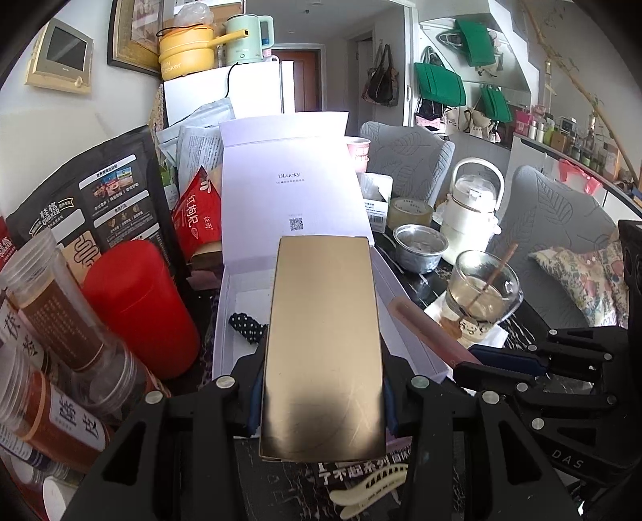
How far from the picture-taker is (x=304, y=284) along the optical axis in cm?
10.4

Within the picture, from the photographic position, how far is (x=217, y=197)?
35.6 cm

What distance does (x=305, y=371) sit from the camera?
84mm

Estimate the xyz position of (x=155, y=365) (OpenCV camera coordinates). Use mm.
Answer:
(-182, 105, 214)

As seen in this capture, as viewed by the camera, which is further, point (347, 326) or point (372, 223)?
point (372, 223)

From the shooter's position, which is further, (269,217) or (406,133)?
(406,133)

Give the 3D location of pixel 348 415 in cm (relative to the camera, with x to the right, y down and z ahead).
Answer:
(1.0, 5.0, 7.5)

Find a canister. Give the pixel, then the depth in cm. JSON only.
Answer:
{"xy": [136, 304], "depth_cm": 17.8}

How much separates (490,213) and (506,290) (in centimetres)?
16.7

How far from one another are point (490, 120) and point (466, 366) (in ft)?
8.588

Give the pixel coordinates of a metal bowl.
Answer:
(419,247)

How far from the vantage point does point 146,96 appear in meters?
0.571

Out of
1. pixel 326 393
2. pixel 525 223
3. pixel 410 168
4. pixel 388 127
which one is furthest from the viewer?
pixel 388 127

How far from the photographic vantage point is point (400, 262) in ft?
1.291

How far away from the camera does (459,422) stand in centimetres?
6.1

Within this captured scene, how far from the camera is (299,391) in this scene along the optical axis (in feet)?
0.262

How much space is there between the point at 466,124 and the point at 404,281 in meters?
2.281

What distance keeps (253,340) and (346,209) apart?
0.762 feet

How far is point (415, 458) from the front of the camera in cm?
4.7
